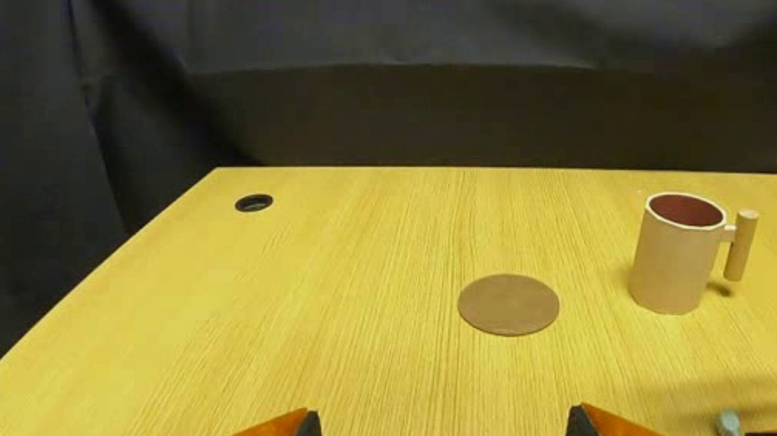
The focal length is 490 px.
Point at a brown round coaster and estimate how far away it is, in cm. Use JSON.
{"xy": [507, 303], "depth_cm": 42.2}
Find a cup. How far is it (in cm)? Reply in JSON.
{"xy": [658, 275], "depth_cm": 39.3}
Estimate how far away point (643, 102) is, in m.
0.651
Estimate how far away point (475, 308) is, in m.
0.418
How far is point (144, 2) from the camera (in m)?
0.590
